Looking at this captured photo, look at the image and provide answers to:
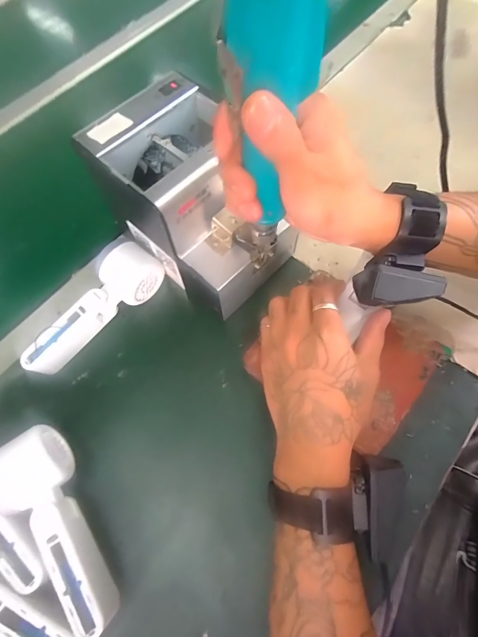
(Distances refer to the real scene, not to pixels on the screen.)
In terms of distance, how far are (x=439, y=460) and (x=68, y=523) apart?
1.099 feet

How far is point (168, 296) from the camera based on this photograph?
404mm

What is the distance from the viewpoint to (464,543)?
0.375 meters

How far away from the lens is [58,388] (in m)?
0.356

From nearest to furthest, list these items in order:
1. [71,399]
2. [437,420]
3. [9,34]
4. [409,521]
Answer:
1. [409,521]
2. [437,420]
3. [71,399]
4. [9,34]

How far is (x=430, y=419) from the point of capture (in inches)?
12.92

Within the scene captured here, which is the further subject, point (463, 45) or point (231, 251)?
point (463, 45)

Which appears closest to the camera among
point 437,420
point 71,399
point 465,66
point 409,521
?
point 409,521

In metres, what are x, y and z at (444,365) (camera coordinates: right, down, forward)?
(0.213, 0.049, 0.348)

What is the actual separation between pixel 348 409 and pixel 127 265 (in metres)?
0.252

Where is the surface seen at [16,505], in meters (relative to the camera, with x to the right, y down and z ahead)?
(-0.184, 0.155, 0.278)

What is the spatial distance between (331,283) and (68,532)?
0.304 metres

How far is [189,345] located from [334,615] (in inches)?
12.21

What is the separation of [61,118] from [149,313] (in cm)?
39.1

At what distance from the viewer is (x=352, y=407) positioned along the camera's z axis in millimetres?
252

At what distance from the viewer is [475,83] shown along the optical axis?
52.1 centimetres

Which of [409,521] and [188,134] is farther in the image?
[188,134]

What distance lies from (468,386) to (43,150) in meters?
0.681

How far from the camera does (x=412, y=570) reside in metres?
0.395

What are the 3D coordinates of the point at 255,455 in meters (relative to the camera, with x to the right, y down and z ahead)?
(0.027, 0.222, 0.545)

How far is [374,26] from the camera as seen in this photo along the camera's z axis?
56.6 cm

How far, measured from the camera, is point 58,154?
1.846 ft

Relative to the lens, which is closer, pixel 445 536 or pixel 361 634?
pixel 361 634
